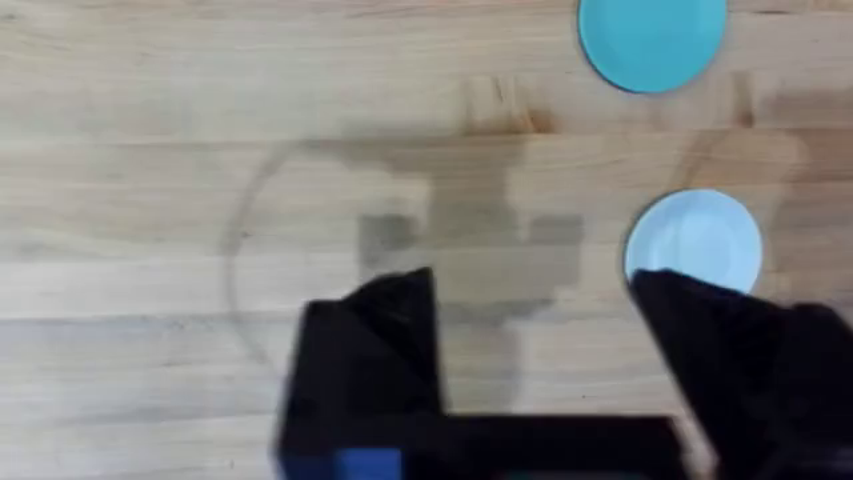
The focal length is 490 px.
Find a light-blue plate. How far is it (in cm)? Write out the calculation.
Pixel: (649, 39)
Endpoints: (583, 46), (717, 46)
Size in the image = 717 - 583 = 134 px
Real size ~ 10.7 cm
Distance = focal length * real size / size in the image = 490 * 10.7 / 134 = 39.1 cm
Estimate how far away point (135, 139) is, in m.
0.38
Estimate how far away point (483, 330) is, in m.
0.41
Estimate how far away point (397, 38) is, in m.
0.38
